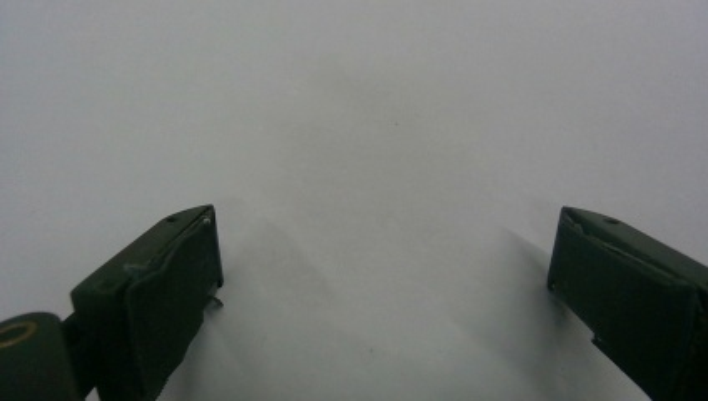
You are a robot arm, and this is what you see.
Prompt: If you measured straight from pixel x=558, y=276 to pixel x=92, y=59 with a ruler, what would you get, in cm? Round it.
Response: About 17 centimetres.

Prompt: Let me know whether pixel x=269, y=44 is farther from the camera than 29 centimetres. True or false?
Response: False.

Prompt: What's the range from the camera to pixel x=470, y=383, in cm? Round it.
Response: About 9 centimetres.

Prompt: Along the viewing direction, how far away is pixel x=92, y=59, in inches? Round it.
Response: About 5 inches.

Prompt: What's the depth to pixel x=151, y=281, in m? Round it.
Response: About 0.06 metres.

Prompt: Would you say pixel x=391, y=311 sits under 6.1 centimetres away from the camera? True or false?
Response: False.

